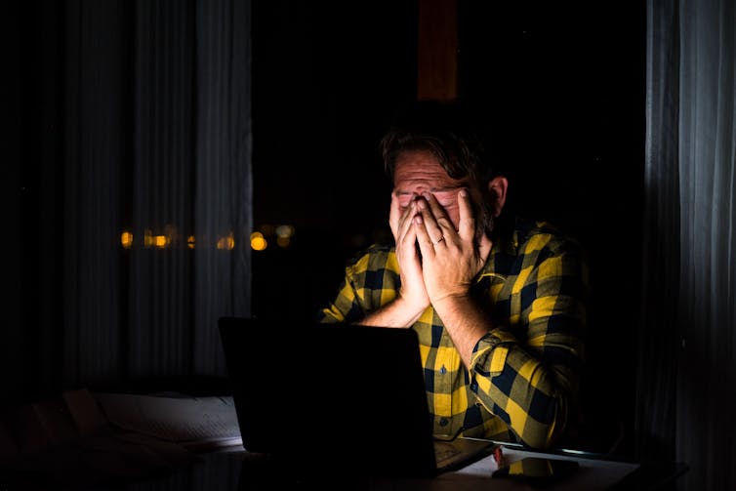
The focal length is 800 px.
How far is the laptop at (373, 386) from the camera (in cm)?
114.5
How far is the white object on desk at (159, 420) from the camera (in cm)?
147.9
